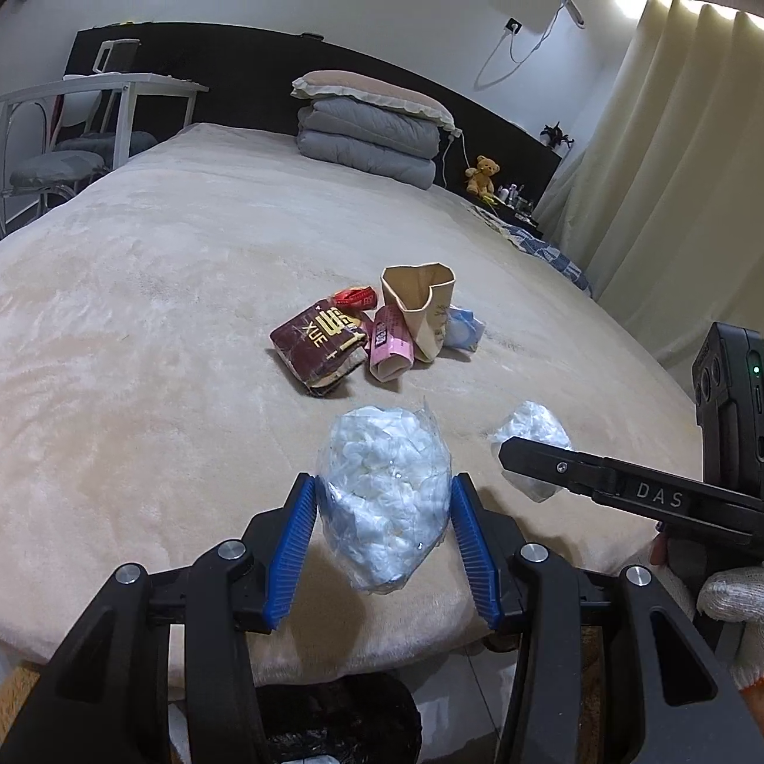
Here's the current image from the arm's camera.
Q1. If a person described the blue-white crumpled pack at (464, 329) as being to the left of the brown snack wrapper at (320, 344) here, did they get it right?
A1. No

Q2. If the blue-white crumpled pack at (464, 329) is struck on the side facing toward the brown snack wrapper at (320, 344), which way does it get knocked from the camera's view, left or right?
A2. Right

